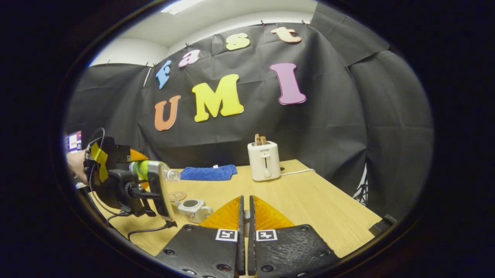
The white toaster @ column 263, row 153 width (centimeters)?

about 12.1 centimeters

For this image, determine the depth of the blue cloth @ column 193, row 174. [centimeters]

about 66.5 centimeters

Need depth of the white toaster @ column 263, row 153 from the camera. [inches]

about 19.4 inches

